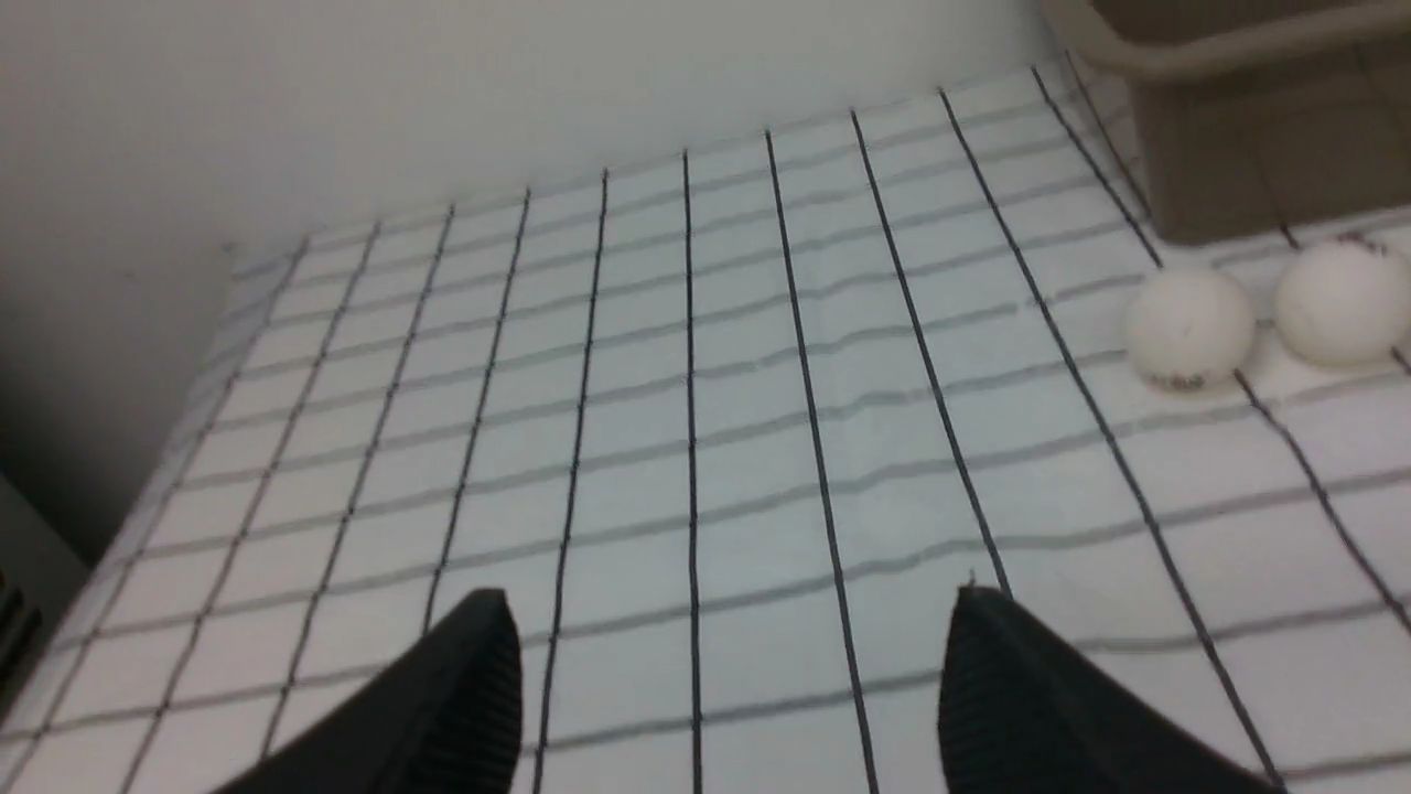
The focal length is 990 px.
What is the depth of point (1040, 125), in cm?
49.8
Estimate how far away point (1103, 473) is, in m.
0.320
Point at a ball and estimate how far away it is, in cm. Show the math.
Location: (1187, 312)
Edge pixels: (1189, 268), (1189, 390)
Size in pixels = 390 − 268 = 122 px
Real size ≈ 4.0 cm
Distance = focal length × real size ÷ size in pixels = 990 × 4.0 ÷ 122 = 32.5 cm
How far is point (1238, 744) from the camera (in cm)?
24.5
